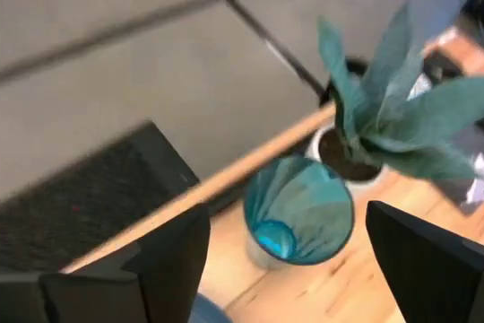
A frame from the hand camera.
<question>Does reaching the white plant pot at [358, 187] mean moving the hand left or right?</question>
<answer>Right.</answer>
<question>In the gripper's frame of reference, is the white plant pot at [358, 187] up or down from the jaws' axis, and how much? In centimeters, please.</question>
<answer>Down by 8.8 cm.</answer>
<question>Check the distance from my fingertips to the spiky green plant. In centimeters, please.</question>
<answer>23.7 cm.</answer>
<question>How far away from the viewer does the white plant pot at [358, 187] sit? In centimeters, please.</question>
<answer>34.5 cm.</answer>
